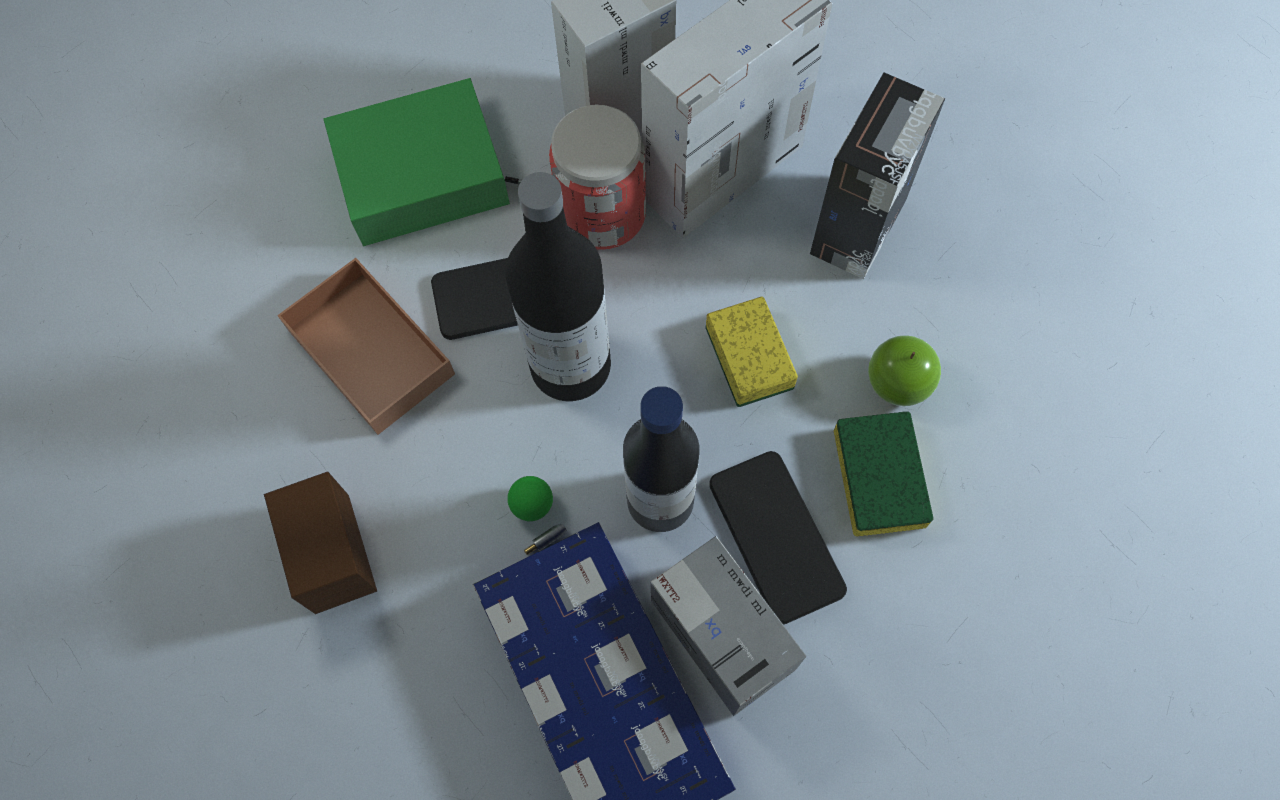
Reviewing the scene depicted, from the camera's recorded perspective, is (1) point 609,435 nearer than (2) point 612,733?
No

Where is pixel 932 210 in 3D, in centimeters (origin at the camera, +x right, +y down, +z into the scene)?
(28.8, -18.7, 111.7)

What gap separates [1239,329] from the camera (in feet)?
3.495

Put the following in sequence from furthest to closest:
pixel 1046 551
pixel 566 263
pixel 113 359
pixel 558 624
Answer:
pixel 113 359 > pixel 1046 551 > pixel 558 624 > pixel 566 263

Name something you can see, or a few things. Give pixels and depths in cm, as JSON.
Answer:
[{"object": "bottle", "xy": [660, 463], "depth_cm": 85.2}]

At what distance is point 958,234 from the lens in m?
1.107

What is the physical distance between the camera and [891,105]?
96.4 cm

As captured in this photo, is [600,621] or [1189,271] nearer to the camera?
[600,621]

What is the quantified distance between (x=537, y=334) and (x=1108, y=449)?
1.725 ft

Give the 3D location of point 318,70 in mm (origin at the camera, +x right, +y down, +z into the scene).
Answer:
(-337, -345, 1188)

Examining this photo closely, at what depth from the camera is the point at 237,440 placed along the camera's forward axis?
40.87 inches

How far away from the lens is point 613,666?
911 millimetres

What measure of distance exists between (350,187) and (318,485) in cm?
30.3

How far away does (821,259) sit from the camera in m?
1.097

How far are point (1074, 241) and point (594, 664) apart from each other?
0.617 metres

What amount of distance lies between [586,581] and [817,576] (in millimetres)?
201

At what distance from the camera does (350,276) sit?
1083mm

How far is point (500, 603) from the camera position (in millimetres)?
931
